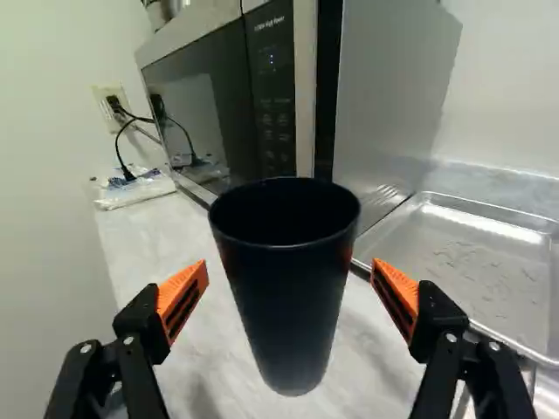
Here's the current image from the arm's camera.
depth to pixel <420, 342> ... 11.4 cm
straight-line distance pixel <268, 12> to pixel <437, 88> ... 31.7 cm
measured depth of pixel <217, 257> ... 33.8 cm
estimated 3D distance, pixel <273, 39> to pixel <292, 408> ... 30.5 cm
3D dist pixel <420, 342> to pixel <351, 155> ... 17.6 cm
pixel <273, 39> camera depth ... 17.0 cm
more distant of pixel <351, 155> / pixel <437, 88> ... Pixel <437, 88>
